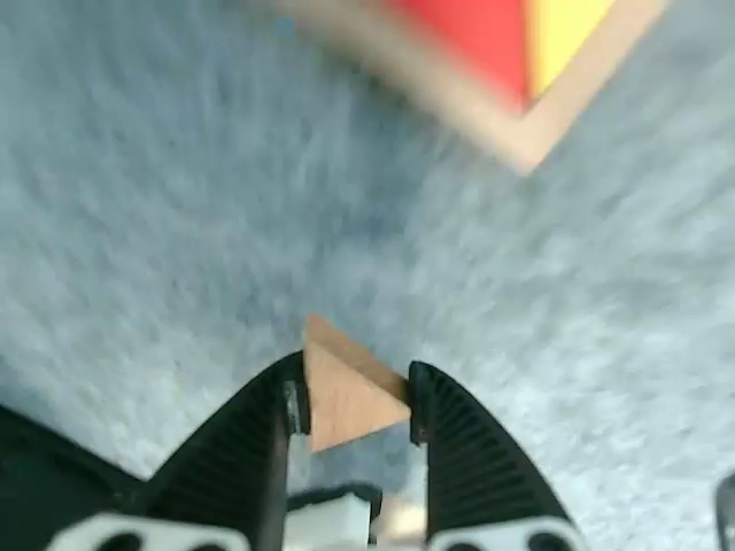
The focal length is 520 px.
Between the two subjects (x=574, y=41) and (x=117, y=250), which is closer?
(x=574, y=41)

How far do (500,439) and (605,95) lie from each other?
0.273 ft

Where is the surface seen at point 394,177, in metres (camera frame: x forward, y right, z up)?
(0.134, 0.003, 0.026)

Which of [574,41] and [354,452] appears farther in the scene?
[354,452]

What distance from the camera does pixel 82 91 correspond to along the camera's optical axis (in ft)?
0.407

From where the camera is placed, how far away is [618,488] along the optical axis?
18.3 centimetres

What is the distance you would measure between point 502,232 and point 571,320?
37 mm

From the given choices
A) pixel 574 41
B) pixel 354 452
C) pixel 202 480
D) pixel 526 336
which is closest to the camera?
pixel 202 480

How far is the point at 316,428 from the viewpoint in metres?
0.116

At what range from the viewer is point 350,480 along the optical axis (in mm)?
184

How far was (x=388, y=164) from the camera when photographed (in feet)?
0.433

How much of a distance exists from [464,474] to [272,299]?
0.270 ft

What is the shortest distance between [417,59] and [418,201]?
37mm

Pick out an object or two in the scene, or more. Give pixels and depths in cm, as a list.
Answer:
- small tan triangle (346, 400): 11.5 cm

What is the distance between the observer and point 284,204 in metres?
0.138

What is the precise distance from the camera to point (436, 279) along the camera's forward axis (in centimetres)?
14.8

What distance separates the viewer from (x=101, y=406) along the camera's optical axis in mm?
172

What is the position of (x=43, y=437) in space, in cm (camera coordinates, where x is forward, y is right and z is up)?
(17.6, -11.5, -5.5)
